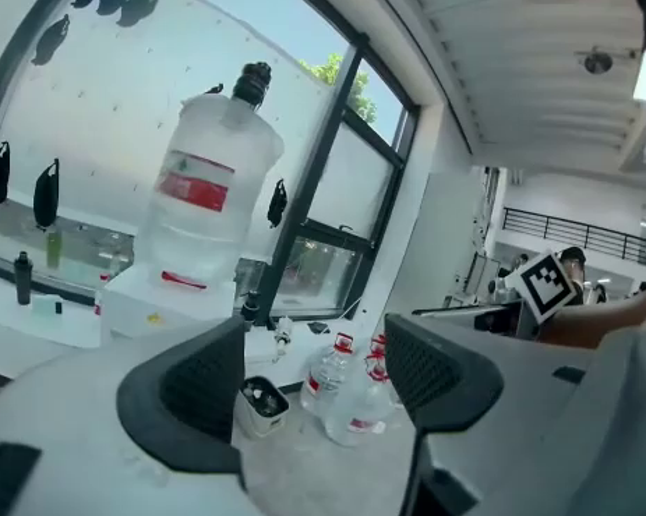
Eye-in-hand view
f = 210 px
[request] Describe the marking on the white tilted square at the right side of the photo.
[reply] It has a black-and-white blocky pattern, like a fiducial marker.
[request] How far does the spot at pixel (331,195) sit from the spot at pixel (182,285)? In m, please. Leave out the unit.
[reply] 1.13
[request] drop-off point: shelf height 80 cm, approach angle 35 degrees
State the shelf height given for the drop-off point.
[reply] The shelf height for the drop-off point is 80 cm.
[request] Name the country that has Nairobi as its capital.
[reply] Nairobi is the capital of Kenya.
[request] What distance separates the spot at pixel (325,184) from the camera? In m, please. Leave out the unit.
[reply] 1.32
[request] Along the viewing direction, how far away is the dispenser at pixel (163,299)? In m, please. Leave out the unit.
[reply] 0.40
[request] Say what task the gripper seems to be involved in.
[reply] Possibly handling bottles, but it's unclear
[request] How long would a straight line from the spot at pixel (480,286) to the dispenser at pixel (163,299) be? In m, please. Leave out the unit.
[reply] 2.45
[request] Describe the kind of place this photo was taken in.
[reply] It is a bright indoor space with white walls, a high ceiling and large dark-framed windows.
